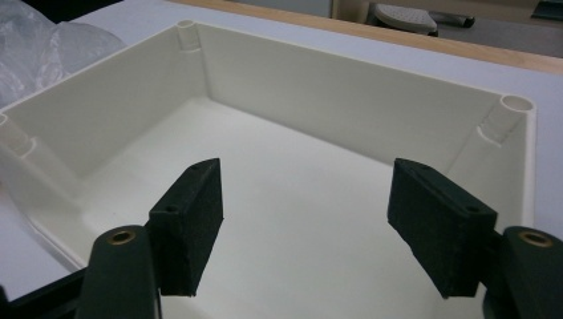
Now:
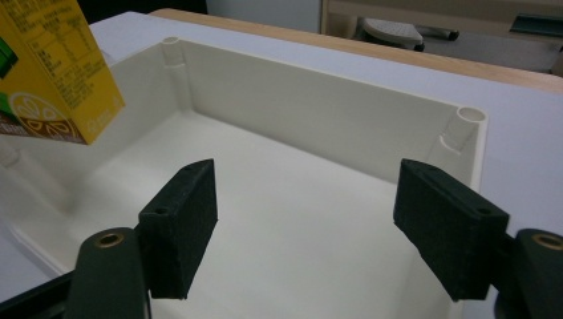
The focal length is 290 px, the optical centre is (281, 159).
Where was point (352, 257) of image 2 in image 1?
[380, 253]
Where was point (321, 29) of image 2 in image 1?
[332, 15]
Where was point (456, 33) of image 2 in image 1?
[471, 20]
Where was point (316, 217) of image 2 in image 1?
[341, 211]
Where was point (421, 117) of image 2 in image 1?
[457, 106]
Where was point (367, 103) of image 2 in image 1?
[397, 90]
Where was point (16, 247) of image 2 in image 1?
[32, 238]
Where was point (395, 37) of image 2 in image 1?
[407, 24]
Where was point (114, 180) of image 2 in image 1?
[129, 169]
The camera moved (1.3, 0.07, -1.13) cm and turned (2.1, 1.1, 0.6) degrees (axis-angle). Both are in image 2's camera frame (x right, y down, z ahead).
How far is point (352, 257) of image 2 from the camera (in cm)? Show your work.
Same point in image 1: (380, 253)
Lens distortion: small
With the camera's turn undone = (380, 253) rotated by (-2.1, -1.1, -0.6) degrees = (376, 263)
Disparity in x = 376 − 352 = 24 px
Pixels from centre = 376 − 281 = 95 px
Depth = (focal length × move right − pixels from centre × move ahead) / disparity = (290 × 1.3 − 95 × (-1.13)) / 24 = (377 − (-107.35)) / 24 = 484.35 / 24 = 20.2 cm
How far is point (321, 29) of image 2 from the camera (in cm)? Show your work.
Same point in image 1: (332, 15)
Lens distortion: small
With the camera's turn undone = (332, 15) rotated by (-2.1, -1.1, -0.6) degrees = (324, 28)
Disparity in x = 324 − 321 = 3 px, too small to triangulate
Depth ≈ 146.3 cm
